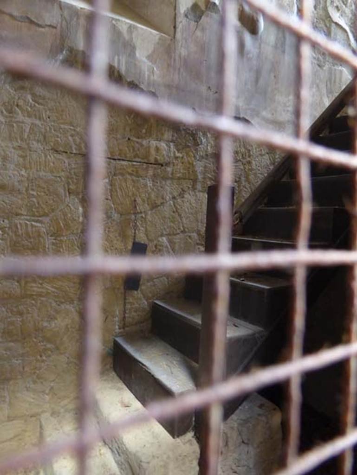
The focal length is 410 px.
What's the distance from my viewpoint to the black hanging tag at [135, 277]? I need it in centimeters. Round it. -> 227
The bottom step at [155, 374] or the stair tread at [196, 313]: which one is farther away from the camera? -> stair tread
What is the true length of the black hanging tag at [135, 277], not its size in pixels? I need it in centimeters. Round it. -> 27
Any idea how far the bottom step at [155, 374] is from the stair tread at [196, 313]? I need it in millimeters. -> 403
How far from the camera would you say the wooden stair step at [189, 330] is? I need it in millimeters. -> 1987
